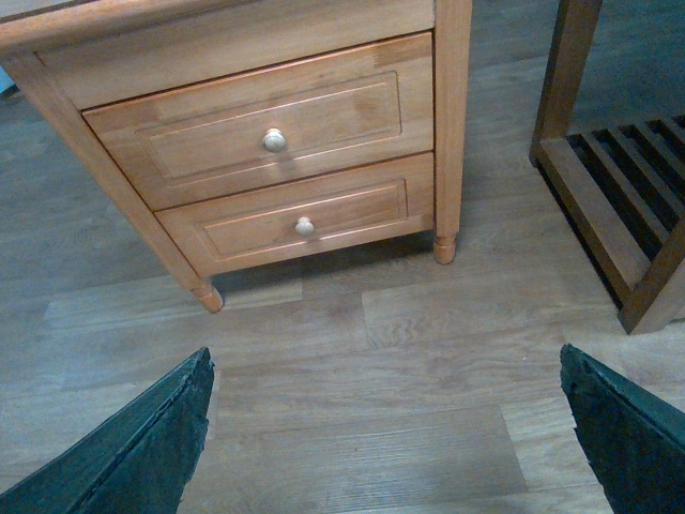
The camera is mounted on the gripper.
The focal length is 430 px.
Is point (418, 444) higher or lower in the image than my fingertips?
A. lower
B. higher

A.

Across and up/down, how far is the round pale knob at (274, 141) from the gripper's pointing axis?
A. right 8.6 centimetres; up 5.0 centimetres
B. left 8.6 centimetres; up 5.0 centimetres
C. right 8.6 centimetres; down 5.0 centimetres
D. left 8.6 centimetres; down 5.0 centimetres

D.

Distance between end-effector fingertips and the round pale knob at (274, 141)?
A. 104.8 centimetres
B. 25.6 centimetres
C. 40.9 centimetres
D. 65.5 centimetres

C.

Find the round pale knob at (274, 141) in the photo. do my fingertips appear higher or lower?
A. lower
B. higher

A.

